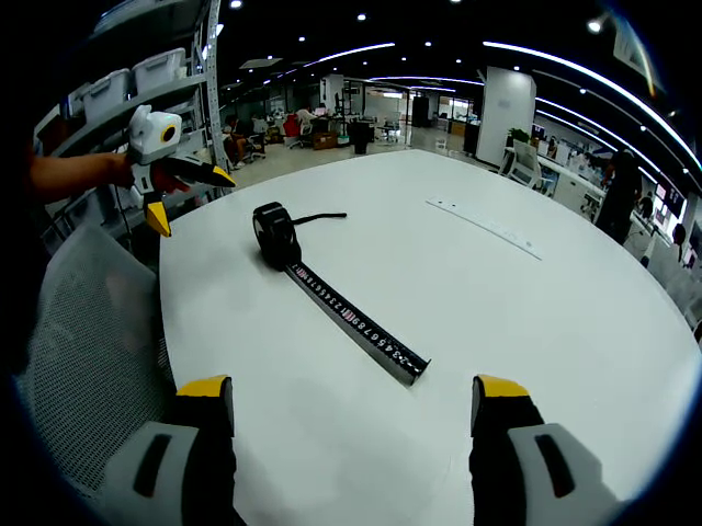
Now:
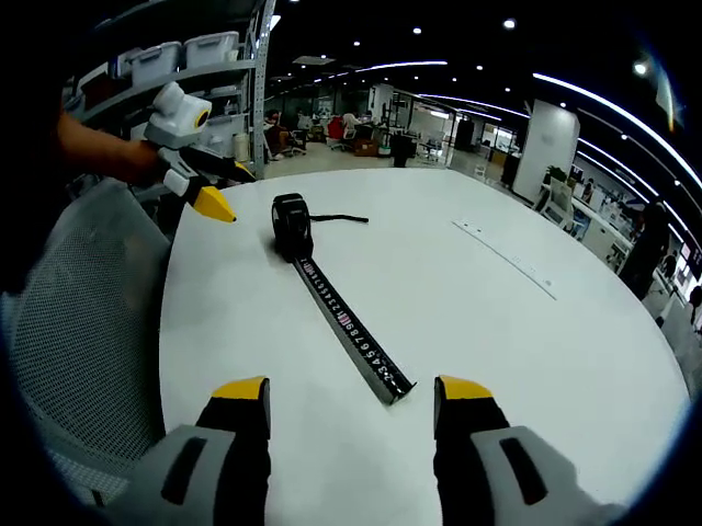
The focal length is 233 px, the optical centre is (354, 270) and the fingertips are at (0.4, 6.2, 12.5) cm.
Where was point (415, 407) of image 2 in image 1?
[432, 382]
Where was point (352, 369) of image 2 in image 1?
[366, 359]
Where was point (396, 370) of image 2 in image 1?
[409, 353]
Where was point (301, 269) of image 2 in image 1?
[294, 275]
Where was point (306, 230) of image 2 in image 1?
[292, 237]
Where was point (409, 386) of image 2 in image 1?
[424, 364]
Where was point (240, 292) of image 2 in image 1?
[236, 306]
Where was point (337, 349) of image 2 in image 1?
[347, 343]
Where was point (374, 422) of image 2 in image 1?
[392, 405]
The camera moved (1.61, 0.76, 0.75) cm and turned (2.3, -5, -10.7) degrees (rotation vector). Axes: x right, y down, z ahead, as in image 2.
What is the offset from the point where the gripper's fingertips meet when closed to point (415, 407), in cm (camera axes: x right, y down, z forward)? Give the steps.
Match in image 1: (432, 382)
Lens distortion: large, but it has little effect on this depth
Corrected for the turn = (432, 382) rotated by (-2.3, 5, 10.7) degrees = (433, 413)
Parallax in x = 433 − 415 = 18 px
Pixels from centre = 433 − 354 = 79 px
Depth = (focal length × move right − pixels from centre × move ahead) ÷ parallax = (233 × 1.61 − 79 × 0.75) ÷ 18 = (375.13 − 59.25) ÷ 18 = 315.88 ÷ 18 = 17.5 cm
Right of the camera ≈ 5.4 cm
Down from the camera ≈ 12.0 cm
Offset = (right, down, depth) − fingertips = (5.4, 12.0, 17.5) − (0.4, 6.2, 12.5) = (5.0, 5.8, 5.0) cm
Would closing now pinch that exact spot? no
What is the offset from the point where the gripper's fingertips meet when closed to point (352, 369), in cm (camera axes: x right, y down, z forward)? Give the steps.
Match in image 1: (366, 359)
Lens distortion: small
Corrected for the turn = (366, 359) rotated by (-2.3, 5, 10.7) degrees = (369, 373)
Parallax in x = 369 − 352 = 17 px
Pixels from centre = 369 − 354 = 15 px
Depth = (focal length × move right − pixels from centre × move ahead) ÷ parallax = (233 × 1.61 − 15 × 0.75) ÷ 17 = (375.13 − 11.25) ÷ 17 = 363.88 ÷ 17 = 21.4 cm
Right of the camera ≈ -0.2 cm
Down from the camera ≈ 9.7 cm
Offset = (right, down, depth) − fingertips = (-0.2, 9.7, 21.4) − (0.4, 6.2, 12.5) = (-0.6, 3.5, 8.9) cm
Would closing now pinch that exact spot? no
